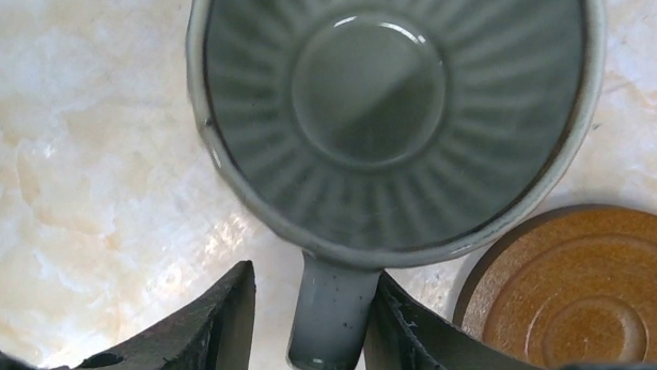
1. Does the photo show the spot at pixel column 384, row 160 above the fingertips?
Yes.
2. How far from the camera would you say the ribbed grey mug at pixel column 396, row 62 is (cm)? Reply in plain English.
The depth at the ribbed grey mug is 16.1 cm.
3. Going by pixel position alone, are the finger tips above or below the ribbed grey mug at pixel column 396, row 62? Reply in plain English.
In the picture, the finger tips are below the ribbed grey mug at pixel column 396, row 62.
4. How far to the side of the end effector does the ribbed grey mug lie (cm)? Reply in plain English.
Compared with the fingertips, the ribbed grey mug sits off to the side by 3.1 cm to the right.
